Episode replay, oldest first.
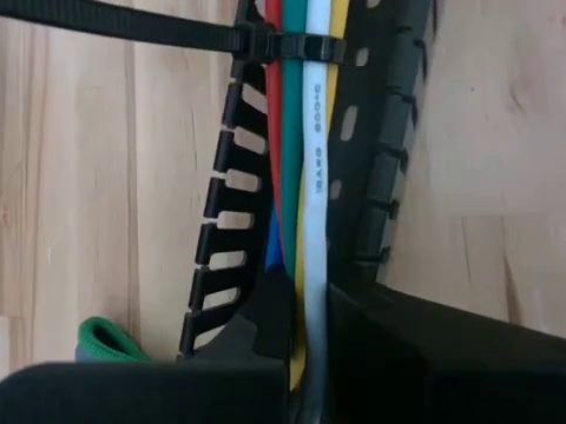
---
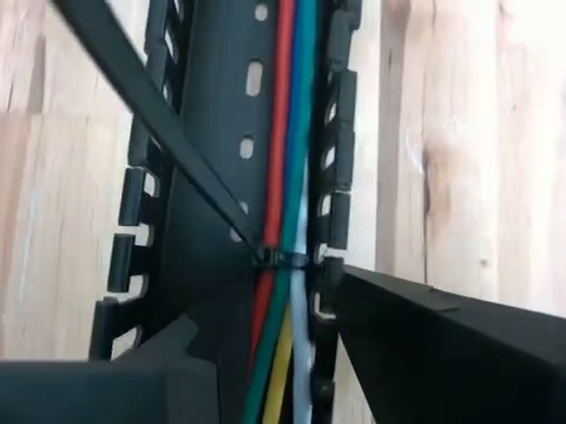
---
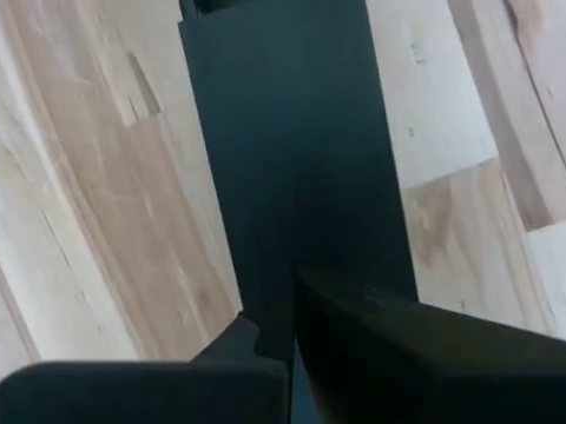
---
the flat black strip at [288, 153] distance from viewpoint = 115 millimetres.
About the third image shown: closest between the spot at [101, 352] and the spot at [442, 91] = The spot at [442, 91].
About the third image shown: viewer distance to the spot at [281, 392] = 37 millimetres.
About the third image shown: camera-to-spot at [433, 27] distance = 144 millimetres.
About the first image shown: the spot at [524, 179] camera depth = 111 millimetres.
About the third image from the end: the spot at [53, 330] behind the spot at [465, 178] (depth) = 64 millimetres.
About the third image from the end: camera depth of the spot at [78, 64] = 169 millimetres.
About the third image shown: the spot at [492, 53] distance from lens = 144 millimetres.
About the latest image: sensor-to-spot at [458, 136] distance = 148 millimetres.
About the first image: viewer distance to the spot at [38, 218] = 182 millimetres.
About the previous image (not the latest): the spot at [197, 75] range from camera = 129 millimetres.
